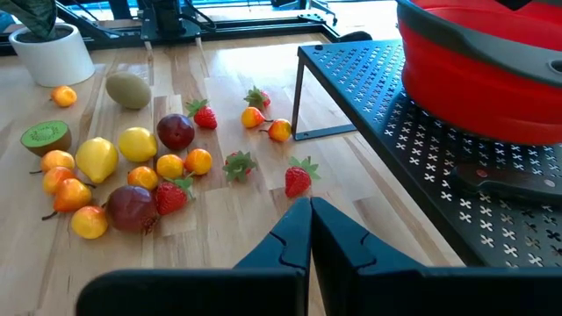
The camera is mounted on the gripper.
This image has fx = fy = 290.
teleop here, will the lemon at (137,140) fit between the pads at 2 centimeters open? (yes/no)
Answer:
no
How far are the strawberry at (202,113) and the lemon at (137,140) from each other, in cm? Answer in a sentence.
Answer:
A straight line from the strawberry at (202,113) to the lemon at (137,140) would be 9.9 centimeters long.
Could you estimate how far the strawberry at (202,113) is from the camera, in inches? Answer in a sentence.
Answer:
From the viewpoint of this photo, the strawberry at (202,113) is 16.3 inches away.
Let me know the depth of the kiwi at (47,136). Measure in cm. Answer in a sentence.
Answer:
Measured from the camera, the kiwi at (47,136) is 34.7 centimeters away.
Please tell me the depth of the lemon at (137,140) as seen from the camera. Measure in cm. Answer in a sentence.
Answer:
The estimated depth of the lemon at (137,140) from the camera is 34.7 centimeters.
